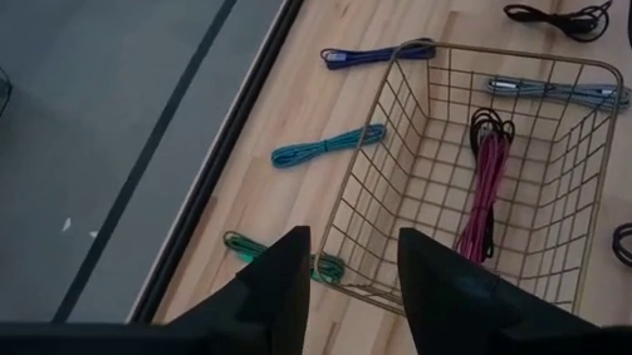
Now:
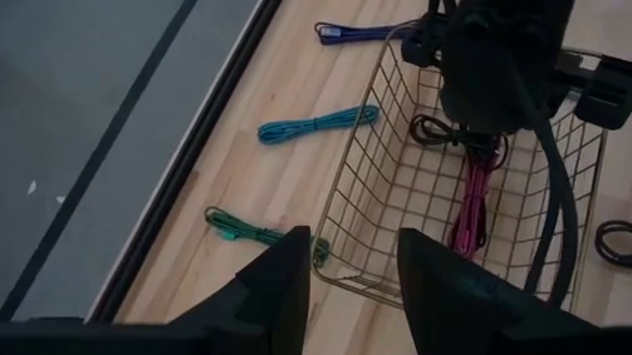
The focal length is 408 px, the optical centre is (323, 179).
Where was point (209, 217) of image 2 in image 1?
[227, 241]
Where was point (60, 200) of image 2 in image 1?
[93, 234]
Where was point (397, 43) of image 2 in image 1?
[401, 63]
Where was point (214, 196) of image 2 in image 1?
[232, 220]
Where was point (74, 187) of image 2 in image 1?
[106, 222]
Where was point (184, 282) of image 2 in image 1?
hidden
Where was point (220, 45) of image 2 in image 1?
[238, 78]
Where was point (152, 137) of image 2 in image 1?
[177, 170]
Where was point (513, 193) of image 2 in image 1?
[525, 205]
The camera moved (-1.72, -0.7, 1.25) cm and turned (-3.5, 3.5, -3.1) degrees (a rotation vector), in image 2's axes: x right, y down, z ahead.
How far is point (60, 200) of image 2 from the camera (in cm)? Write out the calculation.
Match in image 1: (93, 234)
Lens distortion: small
With the camera's turn undone = (93, 234) rotated by (3.5, -3.5, 3.1) degrees = (58, 197)
Disparity in y = 197 - 200 = -3 px, too small to triangulate
Estimated depth ≈ 166.9 cm
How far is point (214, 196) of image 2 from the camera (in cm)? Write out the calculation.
Match in image 1: (232, 220)
Lens distortion: small
With the camera's turn undone = (232, 220) rotated by (3.5, -3.5, 3.1) degrees = (204, 190)
Disparity in x = 204 - 214 = -10 px
Pixels from centre = 204 - 323 = -119 px
Depth = (focal length * move right - pixels from centre * move ahead) / disparity = (408 * (-1.72) - (-119) * 1.25) / (-10) = (-701.76 - (-148.75)) / (-10) = -553.01 / (-10) = 55.3 cm
